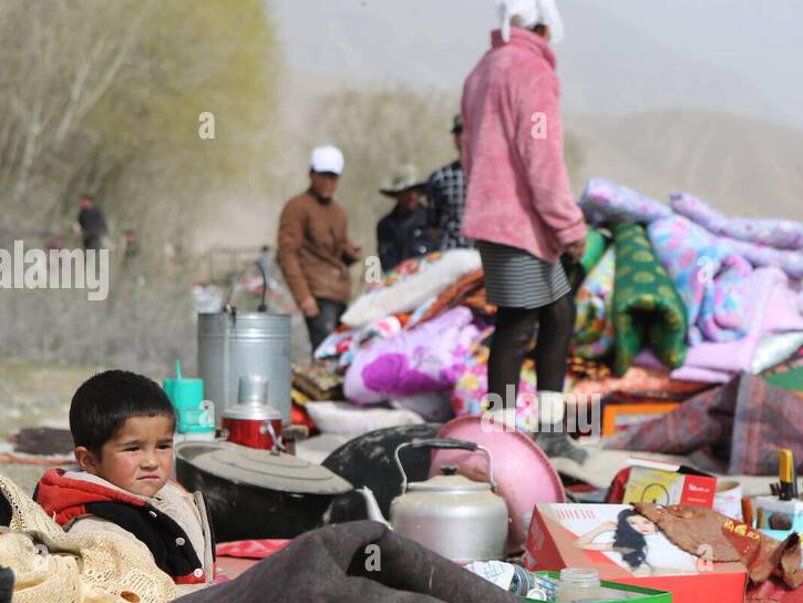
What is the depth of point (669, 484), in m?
4.74
